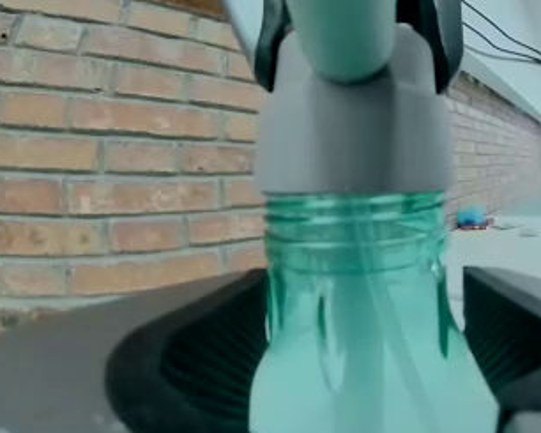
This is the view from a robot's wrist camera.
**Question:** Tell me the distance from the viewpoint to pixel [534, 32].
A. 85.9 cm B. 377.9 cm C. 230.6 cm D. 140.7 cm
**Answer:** D.

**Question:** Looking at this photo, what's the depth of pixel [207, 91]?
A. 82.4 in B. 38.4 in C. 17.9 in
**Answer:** C.

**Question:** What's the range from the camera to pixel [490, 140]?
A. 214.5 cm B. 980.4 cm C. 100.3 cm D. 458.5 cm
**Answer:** C.

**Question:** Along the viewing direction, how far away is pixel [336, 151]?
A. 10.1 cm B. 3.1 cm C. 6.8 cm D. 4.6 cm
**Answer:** C.

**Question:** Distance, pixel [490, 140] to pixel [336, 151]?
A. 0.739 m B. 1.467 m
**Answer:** B.

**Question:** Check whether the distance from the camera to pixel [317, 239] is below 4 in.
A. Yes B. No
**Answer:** A.

